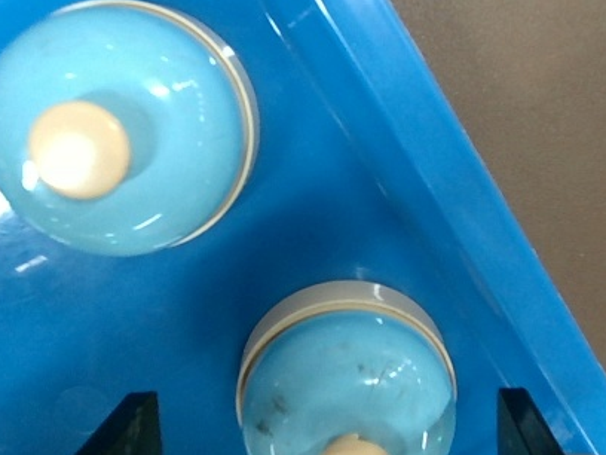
The tray at 21,336 lies ahead of the gripper tips, along the gripper axis, by 5 mm.
To line the gripper up with the tray at 21,336, it needs to move 89 mm to the left.
In the gripper's camera frame, the direction toward the tray at 21,336 is up.
